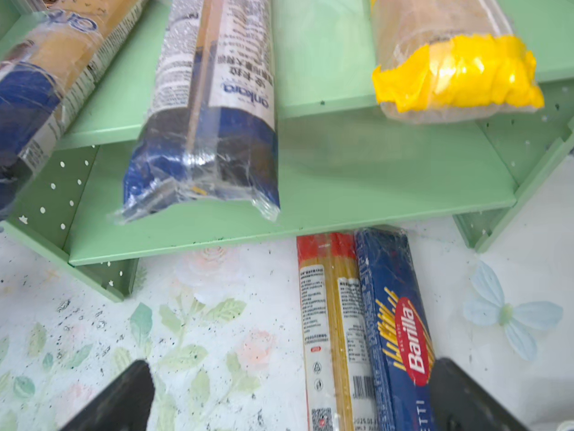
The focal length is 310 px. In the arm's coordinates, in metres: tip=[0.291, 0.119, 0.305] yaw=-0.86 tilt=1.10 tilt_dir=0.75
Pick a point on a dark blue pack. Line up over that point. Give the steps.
Dark blue pack: at (401, 349)
Where the gripper would land: (310, 421)
Offset right in the picture ≈ 0.099 m
Offset up in the picture ≈ 0.056 m
Picture right, in the arm's axes = (cos(yaw), sin(yaw)) = (cos(-0.86), sin(-0.86)) = (0.652, -0.758)
Picture up, in the arm's axes = (-sin(yaw), cos(yaw)) = (0.758, 0.652)
Move = offset right × picture right + offset up × picture up = 0.099 × (0.652, -0.758) + 0.056 × (0.758, 0.652) = (0.107, -0.039) m
New position = tip + move = (0.291, 0.119) + (0.107, -0.039) = (0.398, 0.080) m
Length of the move = √(0.107² + (-0.039)²) = 0.114 m
Lined up to begin with (within 0.02 m)? 0.114 ≥ 0.02, so no
